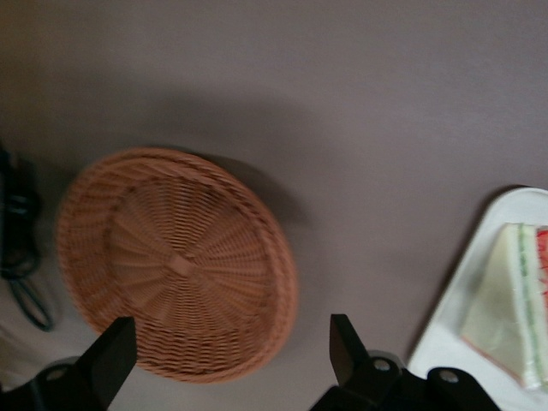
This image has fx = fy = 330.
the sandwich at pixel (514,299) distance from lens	35 centimeters
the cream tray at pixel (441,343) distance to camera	38 centimeters
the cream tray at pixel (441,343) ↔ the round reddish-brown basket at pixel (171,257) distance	34 centimeters
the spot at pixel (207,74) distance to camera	34 centimeters
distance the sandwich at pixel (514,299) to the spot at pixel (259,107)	33 centimeters
